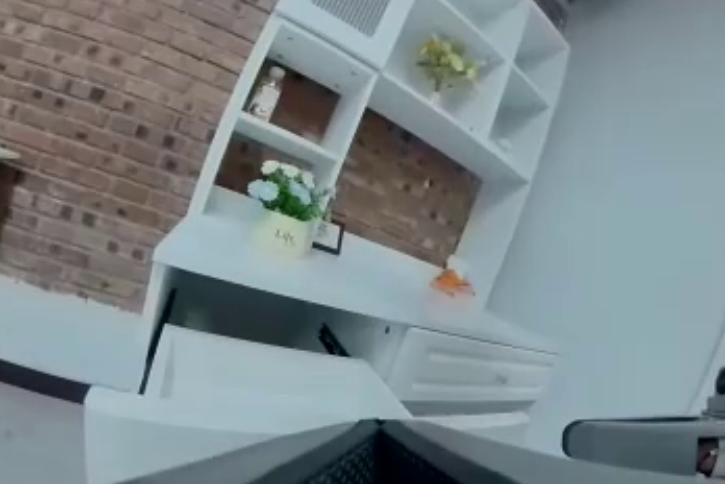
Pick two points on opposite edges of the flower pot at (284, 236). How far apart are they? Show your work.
Real size ≈ 11.7 cm
Edges: (257, 228), (312, 243)
Size in pixels = sqrt((312 - 257)^2 + (243 - 228)^2) = 57 px
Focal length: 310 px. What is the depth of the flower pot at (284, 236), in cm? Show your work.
Distance = focal length * real size / size in pixels = 310 * 11.7 / 57 = 63.6 cm
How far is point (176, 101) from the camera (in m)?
0.780
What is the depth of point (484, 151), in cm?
99.7
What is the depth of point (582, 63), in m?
1.346
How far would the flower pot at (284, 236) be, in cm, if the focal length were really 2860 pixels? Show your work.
Distance = focal length * real size / size in pixels = 2860 * 11.7 / 57 = 587.1 cm
